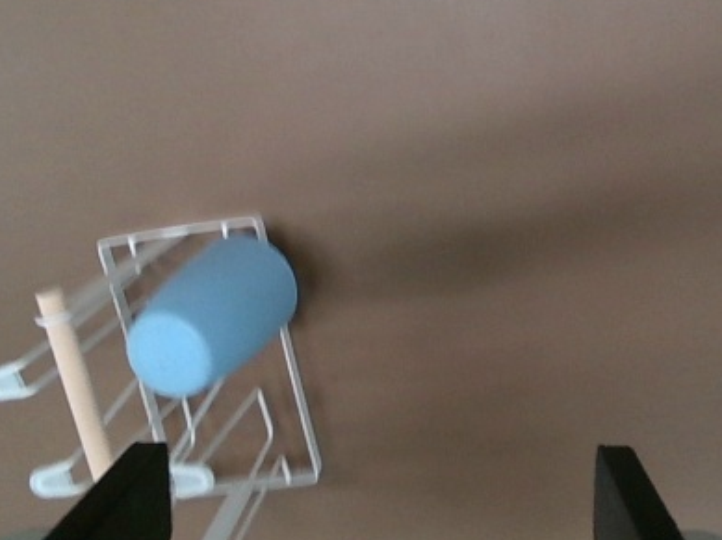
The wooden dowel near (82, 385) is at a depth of 16.1 inches.
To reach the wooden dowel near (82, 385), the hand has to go left.
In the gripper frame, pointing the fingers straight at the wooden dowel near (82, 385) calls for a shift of 7.5 inches left and 2.8 inches down.
